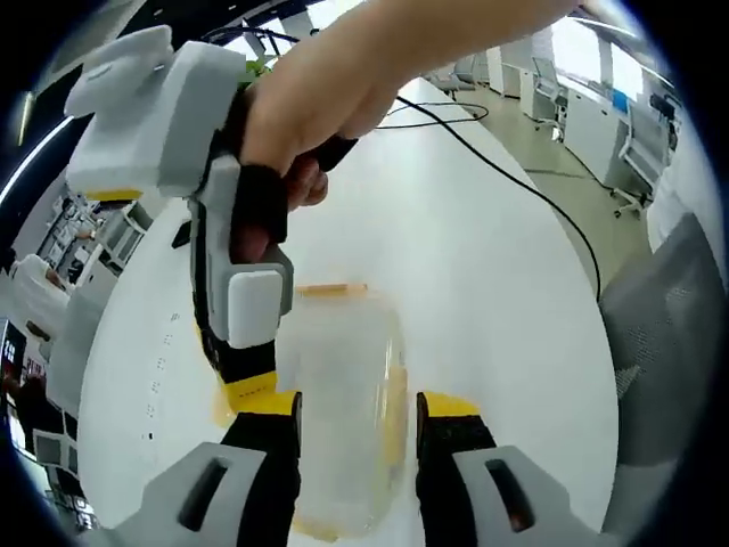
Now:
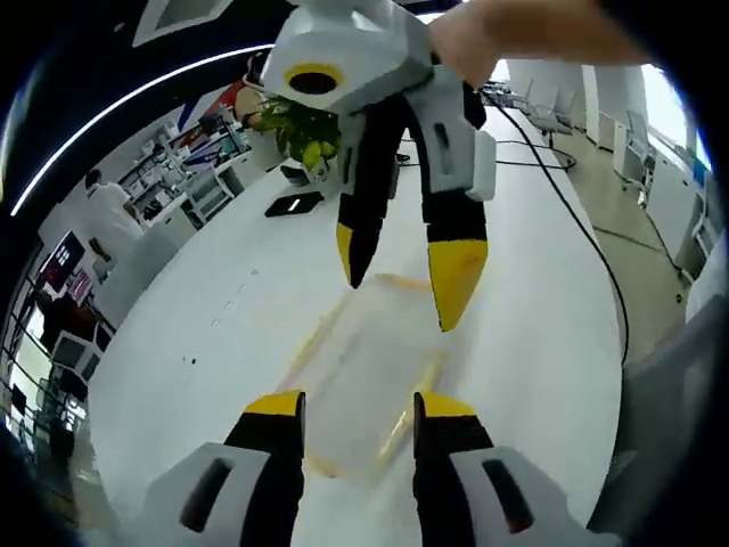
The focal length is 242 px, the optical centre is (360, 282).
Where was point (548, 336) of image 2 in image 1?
[511, 302]
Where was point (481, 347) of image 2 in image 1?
[440, 336]
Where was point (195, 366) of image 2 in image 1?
[154, 441]
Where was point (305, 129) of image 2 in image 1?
hidden
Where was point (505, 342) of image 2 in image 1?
[465, 323]
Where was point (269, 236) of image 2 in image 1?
[179, 270]
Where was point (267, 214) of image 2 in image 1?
[173, 245]
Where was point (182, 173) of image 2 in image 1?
[94, 222]
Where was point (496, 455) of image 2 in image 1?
on the gripper
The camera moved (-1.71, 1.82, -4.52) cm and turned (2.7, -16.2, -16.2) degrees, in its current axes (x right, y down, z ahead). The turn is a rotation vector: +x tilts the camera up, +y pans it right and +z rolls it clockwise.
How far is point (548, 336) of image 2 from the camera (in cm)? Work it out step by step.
Same point in image 1: (511, 302)
Lens distortion: too large to triangulate
Estimated depth ≈ 20.4 cm
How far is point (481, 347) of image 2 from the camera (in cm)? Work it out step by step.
Same point in image 1: (440, 336)
Lens distortion: too large to triangulate
Estimated depth ≈ 22.8 cm
